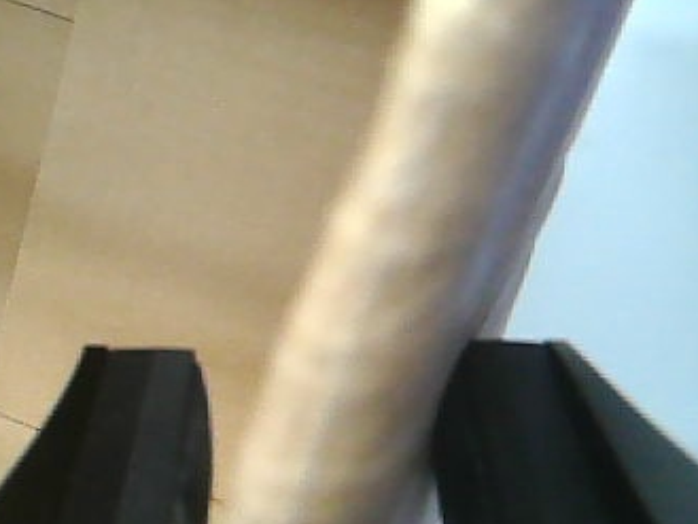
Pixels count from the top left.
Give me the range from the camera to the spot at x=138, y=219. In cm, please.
about 32.7 cm
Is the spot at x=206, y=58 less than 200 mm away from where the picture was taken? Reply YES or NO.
NO
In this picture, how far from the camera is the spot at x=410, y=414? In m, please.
about 0.099 m
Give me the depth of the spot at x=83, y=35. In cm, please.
about 32.9 cm
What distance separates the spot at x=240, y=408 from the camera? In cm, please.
about 34.7 cm
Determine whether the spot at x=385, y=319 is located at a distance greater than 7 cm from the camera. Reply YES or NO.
YES
